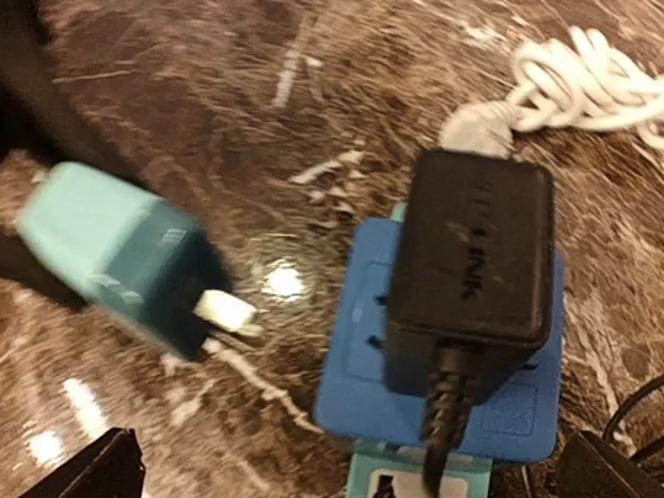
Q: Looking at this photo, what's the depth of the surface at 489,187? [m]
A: 0.081 m
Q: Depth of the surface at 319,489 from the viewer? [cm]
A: 18.7 cm
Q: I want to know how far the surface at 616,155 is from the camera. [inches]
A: 9.6 in
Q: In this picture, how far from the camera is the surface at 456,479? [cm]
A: 14.9 cm
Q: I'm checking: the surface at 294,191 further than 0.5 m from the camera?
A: no
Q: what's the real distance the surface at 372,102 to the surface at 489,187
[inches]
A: 8.2 in
